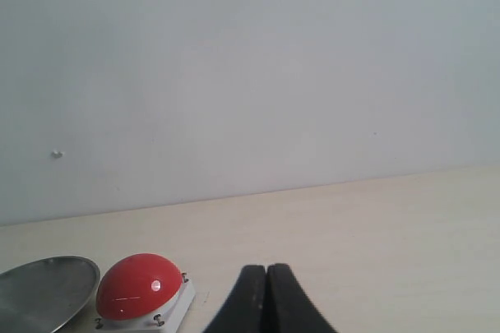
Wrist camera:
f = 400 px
In the left-right direction, the red button near x=141, y=281 is displaced from the claw by 0.121 m left.
To be level with the red button near x=141, y=281, the gripper must still advance 0.253 m.
